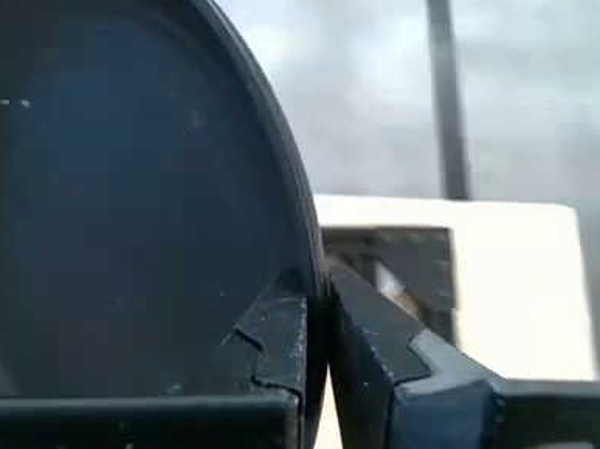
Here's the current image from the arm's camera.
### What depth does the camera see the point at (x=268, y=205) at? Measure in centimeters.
It's roughly 11.9 centimeters from the lens.

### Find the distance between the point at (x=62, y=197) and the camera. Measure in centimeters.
15.7 centimeters.

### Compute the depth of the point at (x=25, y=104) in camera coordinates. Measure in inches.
It's 6.2 inches away.

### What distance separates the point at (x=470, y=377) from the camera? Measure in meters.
About 0.063 meters from the camera.

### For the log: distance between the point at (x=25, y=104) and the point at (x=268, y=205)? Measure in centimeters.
Just about 9.7 centimeters.

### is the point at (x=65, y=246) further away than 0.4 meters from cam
No

